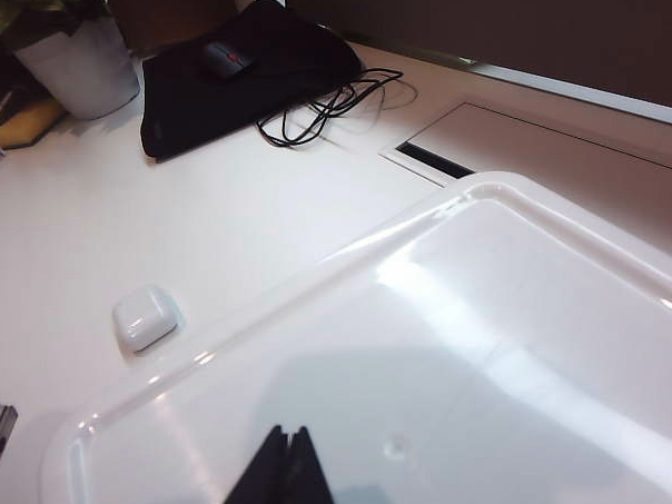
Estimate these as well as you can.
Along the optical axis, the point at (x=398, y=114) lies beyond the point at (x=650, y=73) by 16 centimeters.
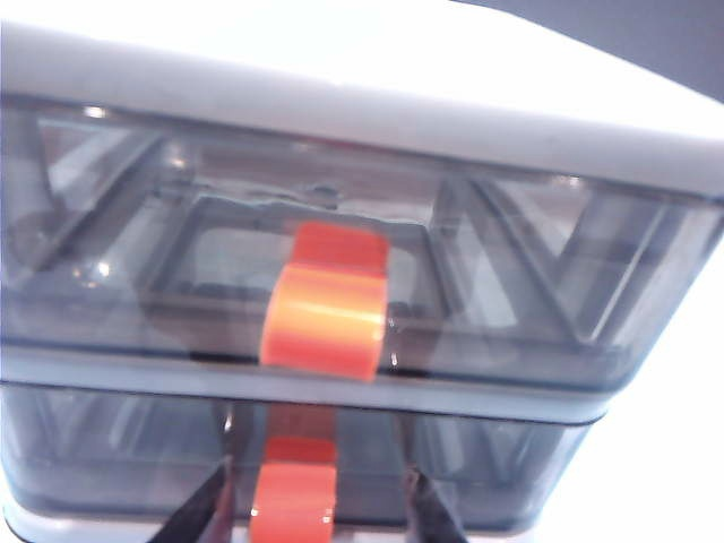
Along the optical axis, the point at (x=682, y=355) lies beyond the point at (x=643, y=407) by 5 centimeters.
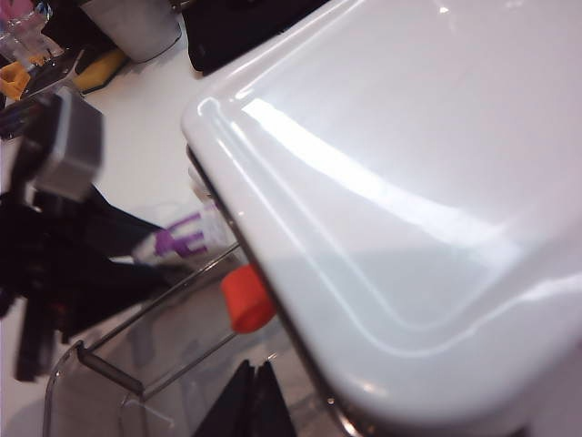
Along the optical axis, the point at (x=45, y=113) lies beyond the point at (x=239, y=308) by 11 centimeters.
